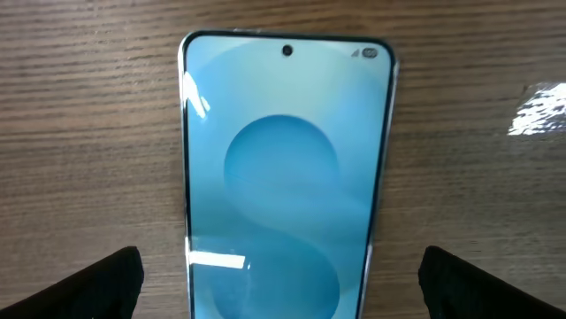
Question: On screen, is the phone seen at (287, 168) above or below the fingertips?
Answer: above

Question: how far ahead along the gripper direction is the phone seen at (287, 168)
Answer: approx. 0.020 metres

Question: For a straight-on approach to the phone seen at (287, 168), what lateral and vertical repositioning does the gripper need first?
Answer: right by 0.002 metres and up by 0.024 metres

